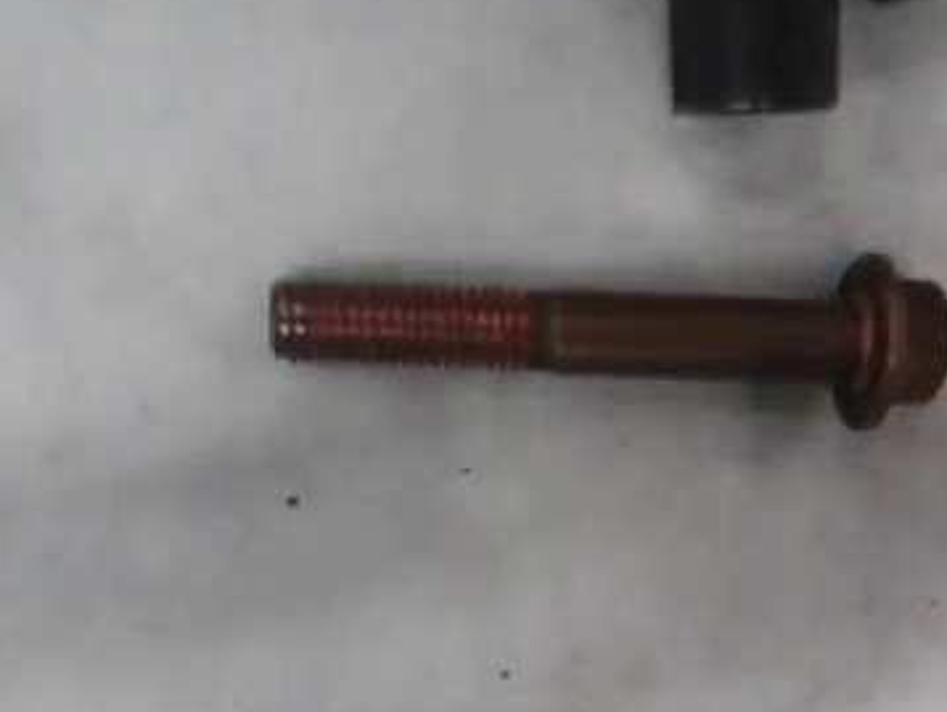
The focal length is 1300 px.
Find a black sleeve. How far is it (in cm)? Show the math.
Pixel: (752, 38)
Endpoints: (670, 38), (837, 38)
Apparent size = 837 - 670 = 167 px
Real size ~ 1.7 cm
Depth = focal length * real size / apparent size = 1300 * 1.7 / 167 = 13.2 cm
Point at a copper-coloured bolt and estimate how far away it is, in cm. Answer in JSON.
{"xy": [601, 329], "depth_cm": 14.1}
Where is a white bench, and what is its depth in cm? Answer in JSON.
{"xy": [104, 649], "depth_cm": 14.9}
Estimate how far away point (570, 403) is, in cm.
15.3
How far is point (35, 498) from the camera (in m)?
0.142
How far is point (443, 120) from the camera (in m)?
0.139
